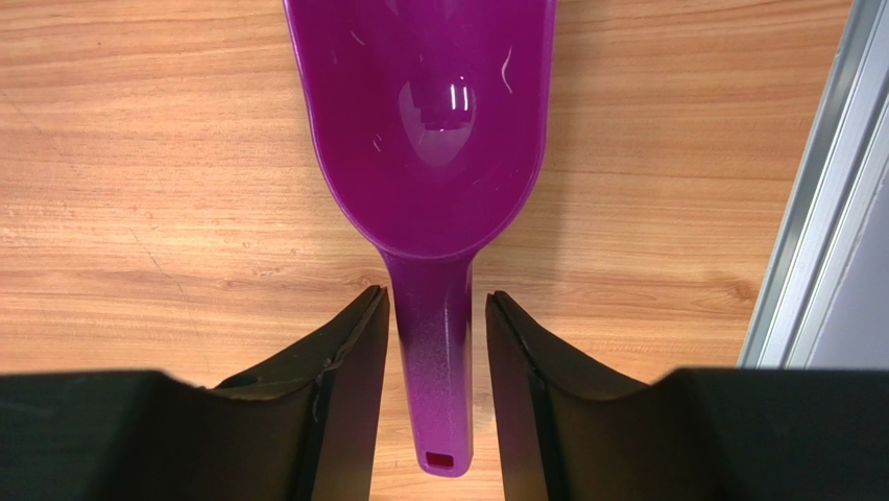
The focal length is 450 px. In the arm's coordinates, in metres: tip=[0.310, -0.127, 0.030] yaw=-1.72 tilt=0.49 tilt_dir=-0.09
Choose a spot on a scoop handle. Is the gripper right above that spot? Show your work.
Scoop handle: at (433, 295)
Spot straight below the gripper: (436, 300)
Offset right in the image ≈ 0.000 m
Offset up in the image ≈ 0.012 m
Image right, in the arm's axes = (cos(yaw), sin(yaw)) = (cos(-1.72), sin(-1.72)) = (-0.149, -0.989)
Image up, in the arm's axes = (-sin(yaw), cos(yaw)) = (0.989, -0.149)
Move = offset right × image right + offset up × image up = 0.000 × (-0.149, -0.989) + 0.012 × (0.989, -0.149) = (0.012, -0.002) m
New position = tip + move = (0.310, -0.127) + (0.012, -0.002) = (0.322, -0.129) m
Distance to move = √(0.012² + (-0.002)²) = 0.012 m
Lined up (within 0.02 m)? 0.012 < 0.02, so yes
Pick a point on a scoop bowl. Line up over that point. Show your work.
Scoop bowl: at (429, 115)
Spot straight below the gripper: (436, 300)
Offset right in the image ≈ -0.001 m
Offset up in the image ≈ 0.061 m
Image right, in the arm's axes = (cos(yaw), sin(yaw)) = (cos(-1.72), sin(-1.72)) = (-0.149, -0.989)
Image up, in the arm's axes = (-sin(yaw), cos(yaw)) = (0.989, -0.149)
Move = offset right × image right + offset up × image up = -0.001 × (-0.149, -0.989) + 0.061 × (0.989, -0.149) = (0.060, -0.008) m
New position = tip + move = (0.310, -0.127) + (0.060, -0.008) = (0.370, -0.135) m
Distance to move = √(0.060² + (-0.008)²) = 0.061 m
Lined up to begin with (within 0.02 m)? 0.061 ≥ 0.02, so no
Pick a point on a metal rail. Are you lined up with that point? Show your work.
Metal rail: at (825, 209)
Spot straight below the gripper: (436, 300)
Offset right in the image ≈ 0.141 m
Offset up in the image ≈ 0.023 m
Image right, in the arm's axes = (cos(yaw), sin(yaw)) = (cos(-1.72), sin(-1.72)) = (-0.149, -0.989)
Image up, in the arm's axes = (-sin(yaw), cos(yaw)) = (0.989, -0.149)
Move = offset right × image right + offset up × image up = 0.141 × (-0.149, -0.989) + 0.023 × (0.989, -0.149) = (0.002, -0.143) m
New position = tip + move = (0.310, -0.127) + (0.002, -0.143) = (0.312, -0.270) m
Distance to move = √(0.002² + (-0.143)²) = 0.143 m
Lined up (within 0.02 m)? 0.143 ≥ 0.02, so no
